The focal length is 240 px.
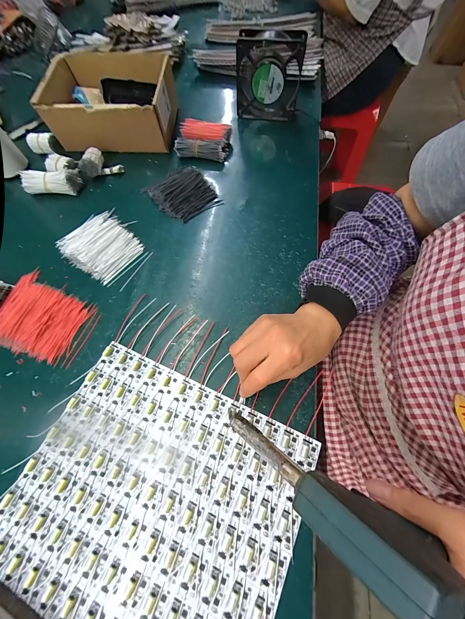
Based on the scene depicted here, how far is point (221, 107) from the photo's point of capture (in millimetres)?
533

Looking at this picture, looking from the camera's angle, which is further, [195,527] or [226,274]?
[226,274]

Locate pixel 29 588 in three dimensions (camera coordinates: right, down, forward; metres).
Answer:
(-0.191, 0.263, 0.222)

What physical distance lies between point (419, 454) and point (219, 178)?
511 millimetres

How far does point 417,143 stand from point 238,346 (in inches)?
80.74

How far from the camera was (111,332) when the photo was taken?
0.33 meters

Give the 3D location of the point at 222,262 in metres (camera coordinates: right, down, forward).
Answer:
(-0.016, -0.074, 0.368)

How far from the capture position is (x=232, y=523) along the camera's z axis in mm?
240

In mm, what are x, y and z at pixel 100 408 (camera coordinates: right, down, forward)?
(-159, 119, 285)

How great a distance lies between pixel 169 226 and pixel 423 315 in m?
0.37

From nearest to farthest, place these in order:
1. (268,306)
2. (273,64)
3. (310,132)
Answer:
(268,306) < (273,64) < (310,132)

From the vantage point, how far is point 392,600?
0.12 m

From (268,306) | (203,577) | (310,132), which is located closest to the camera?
(203,577)

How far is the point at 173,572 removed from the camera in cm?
22.5

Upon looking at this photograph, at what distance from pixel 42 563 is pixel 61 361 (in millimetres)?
201

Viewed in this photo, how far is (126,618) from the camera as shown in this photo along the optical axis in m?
0.21

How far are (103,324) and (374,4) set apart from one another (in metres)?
1.06

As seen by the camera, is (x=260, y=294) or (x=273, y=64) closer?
(x=260, y=294)

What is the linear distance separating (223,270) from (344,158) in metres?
1.18

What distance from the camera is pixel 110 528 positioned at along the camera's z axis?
0.784 ft

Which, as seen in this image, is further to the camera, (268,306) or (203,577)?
(268,306)

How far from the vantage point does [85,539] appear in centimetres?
23.6

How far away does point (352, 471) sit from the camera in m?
0.33
